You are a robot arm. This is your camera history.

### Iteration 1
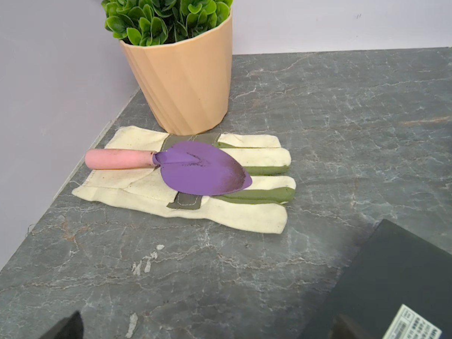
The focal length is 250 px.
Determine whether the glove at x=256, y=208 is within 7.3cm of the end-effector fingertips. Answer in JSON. {"result": false}

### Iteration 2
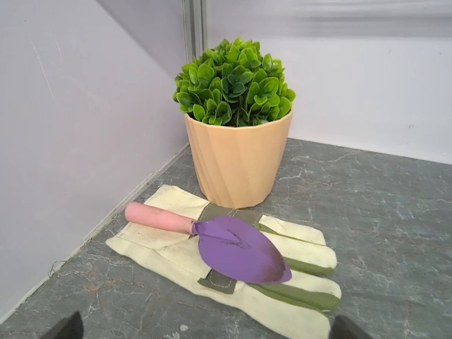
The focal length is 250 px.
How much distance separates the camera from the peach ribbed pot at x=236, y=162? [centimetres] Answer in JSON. {"result_cm": 29.6}

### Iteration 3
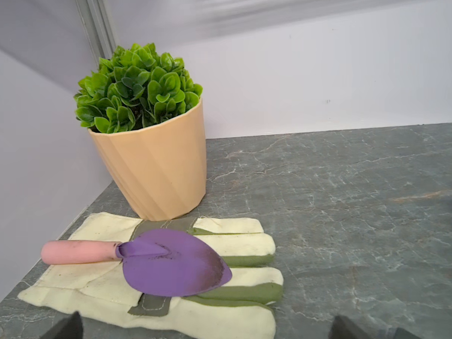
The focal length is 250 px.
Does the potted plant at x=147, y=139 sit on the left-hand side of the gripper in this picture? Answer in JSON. {"result": true}

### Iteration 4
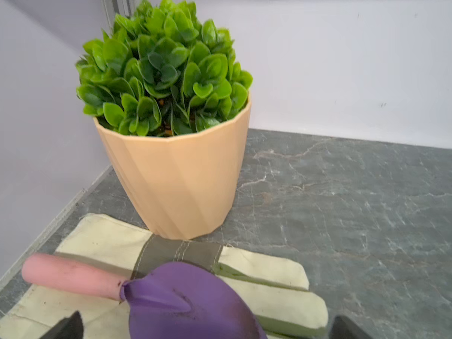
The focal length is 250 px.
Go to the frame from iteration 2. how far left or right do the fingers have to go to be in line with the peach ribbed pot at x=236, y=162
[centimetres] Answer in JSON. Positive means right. {"right_cm": 4.6}
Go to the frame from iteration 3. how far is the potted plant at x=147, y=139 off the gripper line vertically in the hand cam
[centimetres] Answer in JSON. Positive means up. {"up_cm": 1.7}
